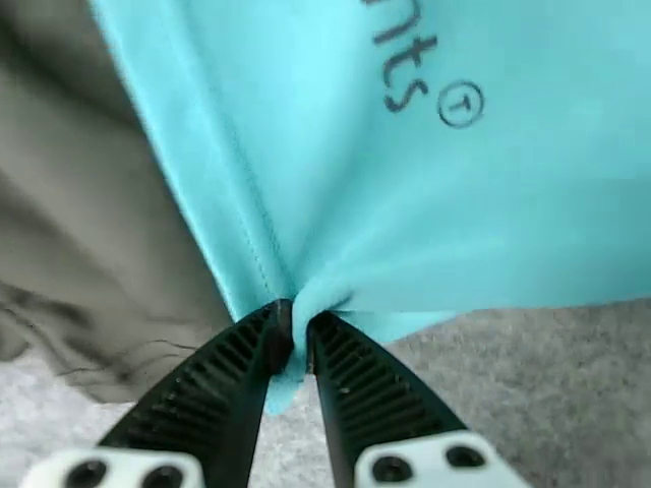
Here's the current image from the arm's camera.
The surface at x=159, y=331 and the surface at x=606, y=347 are 13.8 centimetres apart.
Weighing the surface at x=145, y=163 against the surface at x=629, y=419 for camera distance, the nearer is the surface at x=145, y=163.
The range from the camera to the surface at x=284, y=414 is 15.6 centimetres.
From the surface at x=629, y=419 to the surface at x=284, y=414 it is 11.1 centimetres.
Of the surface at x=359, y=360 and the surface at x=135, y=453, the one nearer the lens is the surface at x=135, y=453.
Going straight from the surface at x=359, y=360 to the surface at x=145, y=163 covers 7.5 centimetres.
